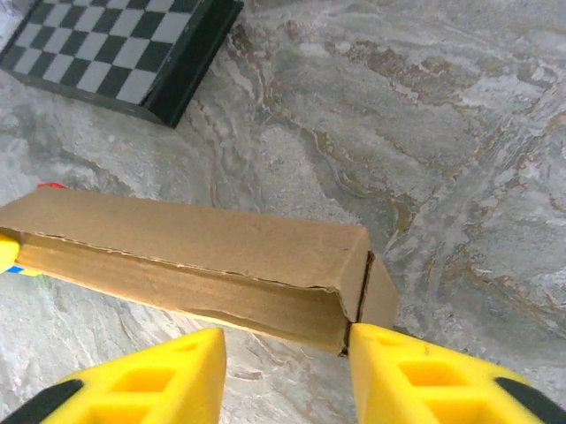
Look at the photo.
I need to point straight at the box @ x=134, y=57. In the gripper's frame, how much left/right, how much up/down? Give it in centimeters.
Left by 17.0 centimeters and up by 6.5 centimeters

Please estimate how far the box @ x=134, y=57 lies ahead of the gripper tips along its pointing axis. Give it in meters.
0.360 meters

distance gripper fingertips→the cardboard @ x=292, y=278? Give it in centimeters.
2.1 centimeters

